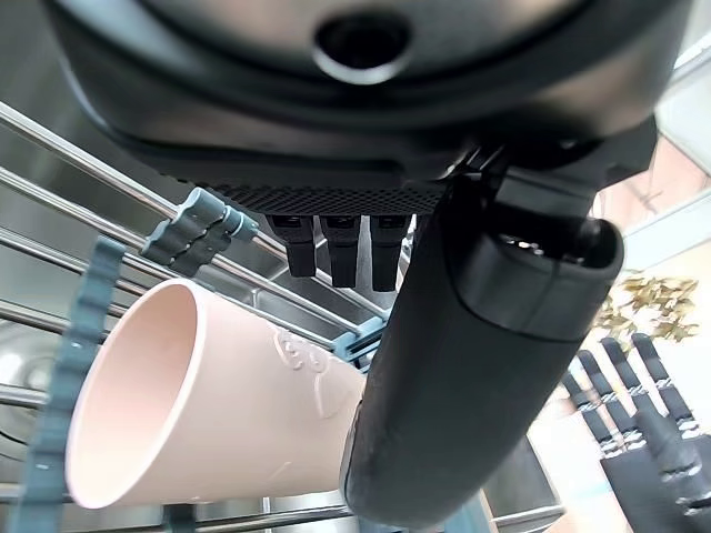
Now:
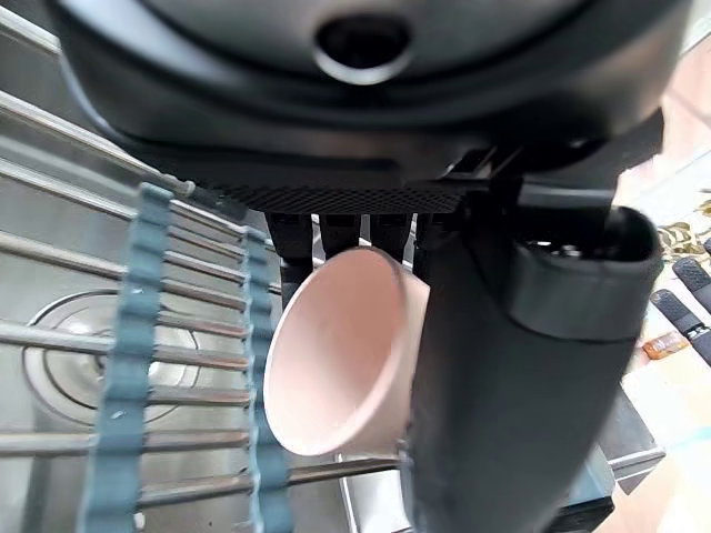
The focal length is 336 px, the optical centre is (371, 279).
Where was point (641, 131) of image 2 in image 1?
on the gripper
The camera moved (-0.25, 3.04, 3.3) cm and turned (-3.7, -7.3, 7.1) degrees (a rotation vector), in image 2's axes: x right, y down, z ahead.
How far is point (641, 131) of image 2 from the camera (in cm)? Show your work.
Match in image 1: it moves with the camera, so can't triangulate
Depth: about 5.4 cm
